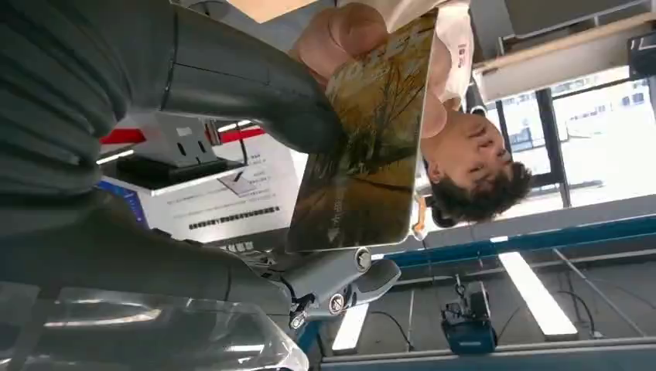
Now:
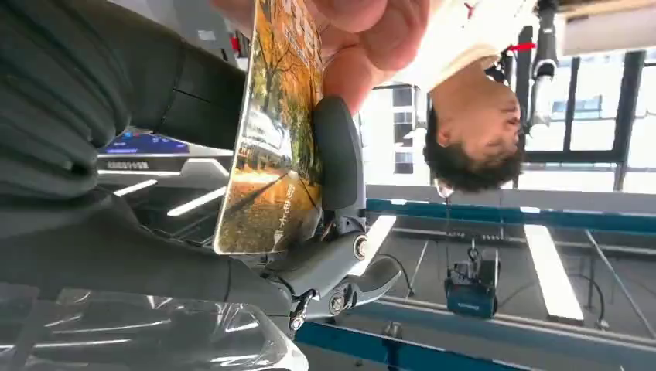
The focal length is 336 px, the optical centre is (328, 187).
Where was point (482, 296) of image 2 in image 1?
[480, 330]
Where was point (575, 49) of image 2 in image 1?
[495, 95]
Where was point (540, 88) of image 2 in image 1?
hidden
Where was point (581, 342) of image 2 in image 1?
[582, 356]
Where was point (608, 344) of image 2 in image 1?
[606, 351]
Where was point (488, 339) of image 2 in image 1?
out of view
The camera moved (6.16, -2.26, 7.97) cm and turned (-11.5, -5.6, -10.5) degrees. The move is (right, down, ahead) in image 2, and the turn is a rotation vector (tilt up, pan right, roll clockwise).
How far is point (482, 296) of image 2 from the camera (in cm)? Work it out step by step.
Same point in image 1: (480, 330)
Lens distortion: small
Without the rotation = (480, 330) rotated by (11.5, 5.6, 10.5) degrees = (486, 287)
Parallax in y = 287 − 296 = -9 px, too small to triangulate
Depth ≈ 189.1 cm
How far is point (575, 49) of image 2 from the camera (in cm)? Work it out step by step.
Same point in image 1: (495, 95)
Lens distortion: small
Without the rotation = (495, 95) rotated by (11.5, 5.6, 10.5) degrees = (575, 50)
Parallax in y = 50 − 49 = 1 px, too small to triangulate
Depth ≈ 217.6 cm
